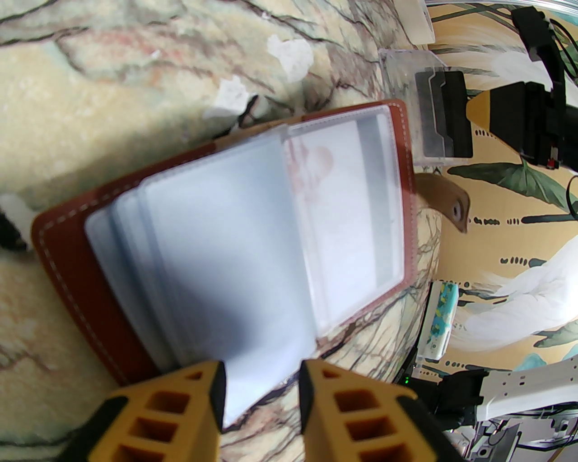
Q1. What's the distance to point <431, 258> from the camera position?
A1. roughly 43.9 centimeters

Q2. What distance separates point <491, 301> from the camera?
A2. roughly 50.7 centimeters

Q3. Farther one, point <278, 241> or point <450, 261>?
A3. point <450, 261>

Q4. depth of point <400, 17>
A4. roughly 29.1 centimeters

